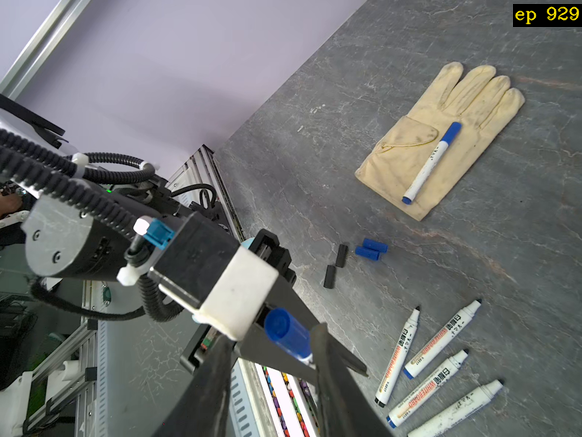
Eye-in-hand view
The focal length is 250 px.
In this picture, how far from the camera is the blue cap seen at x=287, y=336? Maybe 12.4 centimeters.
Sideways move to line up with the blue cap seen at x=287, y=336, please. About 0.9 centimeters to the right.
